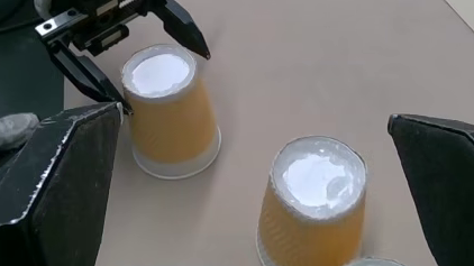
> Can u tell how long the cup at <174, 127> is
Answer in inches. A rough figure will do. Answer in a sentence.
The overall length of the cup at <174, 127> works out to 4in.
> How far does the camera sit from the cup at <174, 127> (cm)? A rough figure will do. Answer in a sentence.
The cup at <174, 127> appears at a camera distance of 31cm.
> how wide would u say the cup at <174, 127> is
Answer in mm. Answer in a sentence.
Edge to edge, the cup at <174, 127> spans 59mm.
